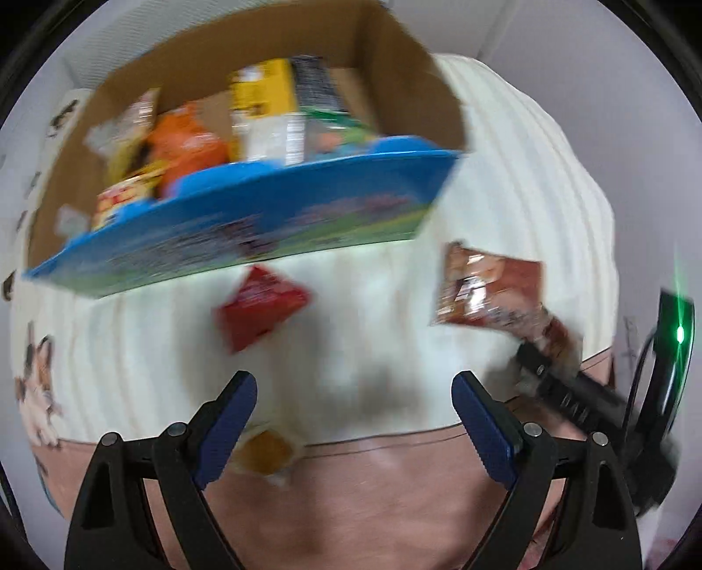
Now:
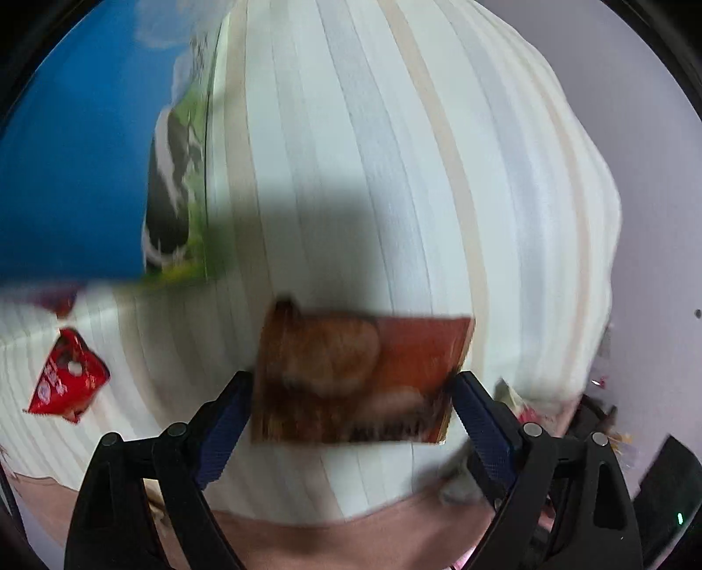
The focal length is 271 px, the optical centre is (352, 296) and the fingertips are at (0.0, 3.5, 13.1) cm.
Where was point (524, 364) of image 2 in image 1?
[568, 305]
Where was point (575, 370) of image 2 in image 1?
[604, 317]
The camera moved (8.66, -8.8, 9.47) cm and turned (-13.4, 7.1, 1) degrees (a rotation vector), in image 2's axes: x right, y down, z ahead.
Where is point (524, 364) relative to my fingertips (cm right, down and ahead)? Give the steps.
Match in image 1: (568, 305)
Lens distortion: too large to triangulate
Depth by eye: about 11.1 cm
Right of the camera: about 8.5 cm
Down from the camera: about 3.4 cm
From the fingertips = (right, down, depth) - fingertips = (8.5, 3.4, 11.1) - (0.0, 3.5, 13.1) = (8.5, -0.1, -2.0) cm
Would closing now pinch that exact spot? no
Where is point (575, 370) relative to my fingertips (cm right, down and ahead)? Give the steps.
Match in image 1: (604, 317)
Lens distortion: too large to triangulate
Depth by eye: about 11.9 cm
Right of the camera: about 13.7 cm
Down from the camera: about 4.6 cm
From the fingertips = (right, down, depth) - fingertips = (13.7, 4.6, 11.9) - (0.0, 3.5, 13.1) = (13.7, 1.1, -1.2) cm
Would closing now pinch that exact spot? no
